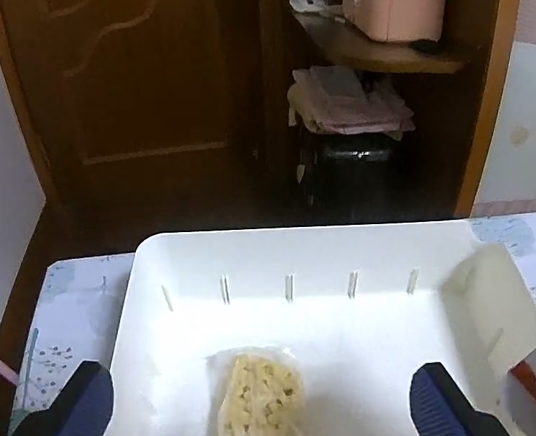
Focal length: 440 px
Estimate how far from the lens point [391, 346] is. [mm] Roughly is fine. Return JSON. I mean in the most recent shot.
{"value_mm": 370}

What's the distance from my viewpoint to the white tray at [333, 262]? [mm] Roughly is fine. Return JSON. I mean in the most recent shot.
{"value_mm": 383}

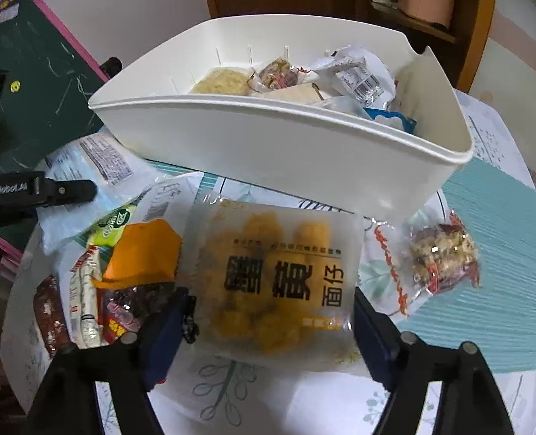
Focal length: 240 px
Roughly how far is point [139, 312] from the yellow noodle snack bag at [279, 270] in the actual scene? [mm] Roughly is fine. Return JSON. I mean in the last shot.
{"value_mm": 95}

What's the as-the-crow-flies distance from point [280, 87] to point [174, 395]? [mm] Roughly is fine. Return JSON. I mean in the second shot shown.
{"value_mm": 310}

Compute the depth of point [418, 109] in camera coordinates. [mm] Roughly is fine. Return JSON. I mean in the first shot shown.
{"value_mm": 1062}

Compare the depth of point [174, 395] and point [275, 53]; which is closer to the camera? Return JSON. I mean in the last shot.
{"value": "point [174, 395]"}

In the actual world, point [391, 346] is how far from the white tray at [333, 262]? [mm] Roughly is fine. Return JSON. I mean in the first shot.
{"value_mm": 92}

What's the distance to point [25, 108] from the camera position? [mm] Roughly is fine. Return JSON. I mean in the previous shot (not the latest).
{"value_mm": 1313}

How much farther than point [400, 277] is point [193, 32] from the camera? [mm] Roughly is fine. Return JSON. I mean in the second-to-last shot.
{"value_mm": 868}

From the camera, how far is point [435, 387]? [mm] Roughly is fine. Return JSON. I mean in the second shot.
{"value_mm": 95}

